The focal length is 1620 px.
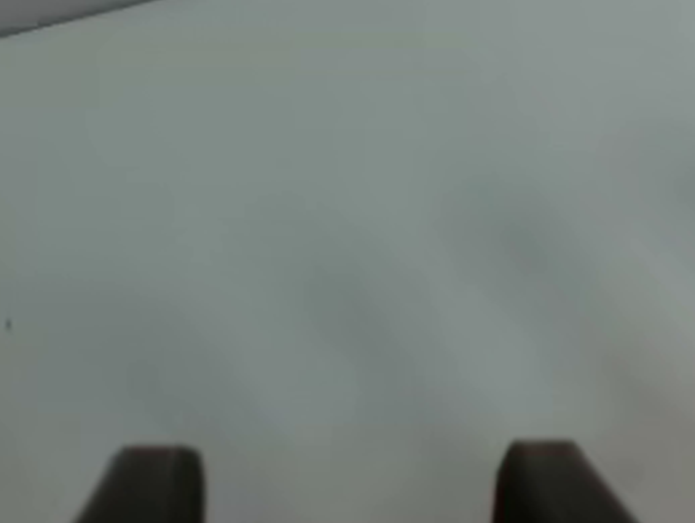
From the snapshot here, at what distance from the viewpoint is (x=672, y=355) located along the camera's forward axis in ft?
1.084

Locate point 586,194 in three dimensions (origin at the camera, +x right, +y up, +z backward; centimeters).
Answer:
(5.1, 1.4, -35.0)

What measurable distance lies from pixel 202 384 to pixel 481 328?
5.7 centimetres

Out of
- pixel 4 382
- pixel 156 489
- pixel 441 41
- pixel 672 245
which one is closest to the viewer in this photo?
pixel 156 489

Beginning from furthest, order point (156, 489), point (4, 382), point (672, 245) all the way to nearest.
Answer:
point (672, 245) > point (4, 382) > point (156, 489)

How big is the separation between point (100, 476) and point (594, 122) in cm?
13.4

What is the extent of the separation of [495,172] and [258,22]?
0.217 ft

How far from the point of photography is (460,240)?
34.2 cm

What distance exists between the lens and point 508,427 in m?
0.320

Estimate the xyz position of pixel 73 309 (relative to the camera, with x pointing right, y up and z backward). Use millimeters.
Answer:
(-55, -10, -329)

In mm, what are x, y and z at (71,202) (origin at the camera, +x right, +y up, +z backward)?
(-58, 12, -342)

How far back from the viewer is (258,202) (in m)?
0.345

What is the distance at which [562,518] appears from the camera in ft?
0.354

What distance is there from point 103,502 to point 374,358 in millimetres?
217

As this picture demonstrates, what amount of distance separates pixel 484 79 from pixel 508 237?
42 millimetres

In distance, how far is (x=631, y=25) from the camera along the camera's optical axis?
376 millimetres

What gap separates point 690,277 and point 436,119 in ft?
0.212

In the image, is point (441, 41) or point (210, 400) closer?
point (210, 400)

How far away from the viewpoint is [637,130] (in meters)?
0.360

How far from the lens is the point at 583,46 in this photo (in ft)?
1.219

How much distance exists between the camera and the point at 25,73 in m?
0.360

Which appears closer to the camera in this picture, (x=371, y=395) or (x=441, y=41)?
(x=371, y=395)
